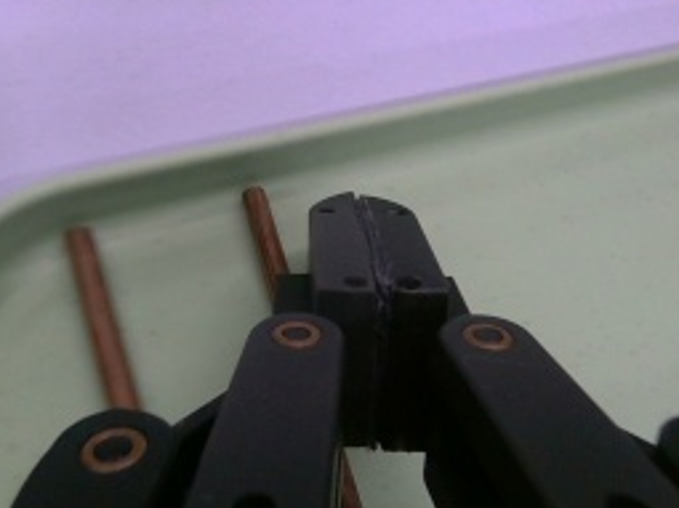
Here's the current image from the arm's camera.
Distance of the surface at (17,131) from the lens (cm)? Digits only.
10.4

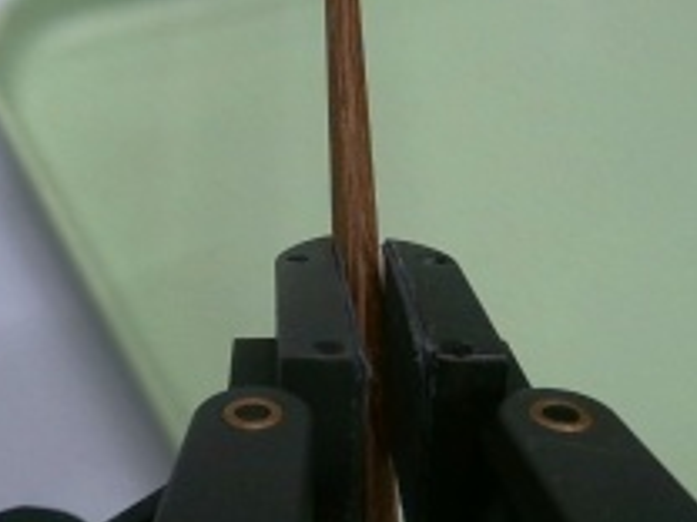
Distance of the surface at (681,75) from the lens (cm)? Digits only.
25.2

